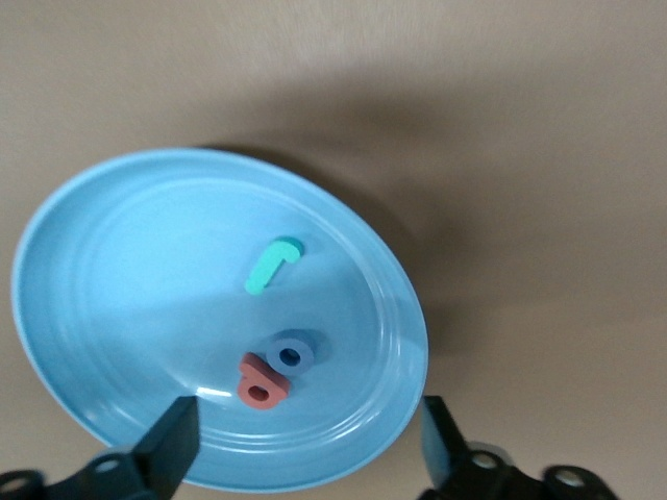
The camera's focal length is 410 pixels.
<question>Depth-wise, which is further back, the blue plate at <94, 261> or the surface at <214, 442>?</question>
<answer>The surface at <214, 442></answer>
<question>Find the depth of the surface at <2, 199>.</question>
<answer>~8 inches</answer>
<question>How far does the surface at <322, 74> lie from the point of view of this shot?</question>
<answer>~6 inches</answer>
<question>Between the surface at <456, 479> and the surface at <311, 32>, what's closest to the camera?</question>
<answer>The surface at <456, 479></answer>
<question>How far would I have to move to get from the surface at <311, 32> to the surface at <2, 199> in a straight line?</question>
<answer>~7 inches</answer>
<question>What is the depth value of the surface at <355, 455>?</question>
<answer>~9 inches</answer>
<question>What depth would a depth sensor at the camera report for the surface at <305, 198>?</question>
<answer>~6 inches</answer>
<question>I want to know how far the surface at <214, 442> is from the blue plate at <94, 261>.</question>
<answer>~5 inches</answer>
